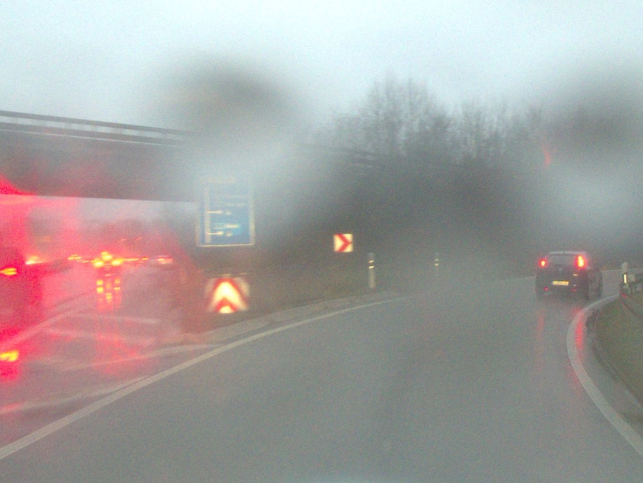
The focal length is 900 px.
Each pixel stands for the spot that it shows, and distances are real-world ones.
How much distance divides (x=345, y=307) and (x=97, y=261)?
45027 millimetres

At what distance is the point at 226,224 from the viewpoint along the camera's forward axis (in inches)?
1639

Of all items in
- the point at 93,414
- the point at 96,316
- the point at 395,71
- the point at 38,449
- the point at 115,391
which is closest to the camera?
the point at 38,449

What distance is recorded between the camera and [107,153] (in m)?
44.5

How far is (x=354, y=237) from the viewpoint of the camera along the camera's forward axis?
2619 cm

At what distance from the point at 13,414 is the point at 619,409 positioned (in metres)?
5.99

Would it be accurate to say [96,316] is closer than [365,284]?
Yes

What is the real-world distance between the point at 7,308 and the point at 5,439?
15.1m

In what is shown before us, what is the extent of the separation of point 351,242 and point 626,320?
1023cm

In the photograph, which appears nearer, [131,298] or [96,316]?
[131,298]

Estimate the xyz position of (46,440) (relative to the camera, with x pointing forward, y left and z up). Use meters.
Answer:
(7.23, 2.16, -1.49)

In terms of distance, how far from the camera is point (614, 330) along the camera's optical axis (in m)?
16.2

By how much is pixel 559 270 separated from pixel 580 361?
14130mm

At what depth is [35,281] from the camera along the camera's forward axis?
71.5 feet

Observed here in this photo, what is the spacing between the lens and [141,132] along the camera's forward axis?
41000 millimetres

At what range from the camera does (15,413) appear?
872 centimetres

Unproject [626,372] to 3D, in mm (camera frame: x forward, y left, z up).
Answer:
(11656, -4020, -1638)

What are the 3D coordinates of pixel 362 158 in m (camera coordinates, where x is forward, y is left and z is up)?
(26.07, -1.20, 2.27)

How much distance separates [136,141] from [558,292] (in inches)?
850

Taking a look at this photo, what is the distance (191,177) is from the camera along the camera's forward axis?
41395 millimetres

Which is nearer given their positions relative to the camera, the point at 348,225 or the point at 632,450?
the point at 632,450

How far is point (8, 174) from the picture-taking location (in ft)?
140

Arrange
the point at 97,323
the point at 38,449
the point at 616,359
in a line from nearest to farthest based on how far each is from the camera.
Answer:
the point at 38,449 → the point at 616,359 → the point at 97,323
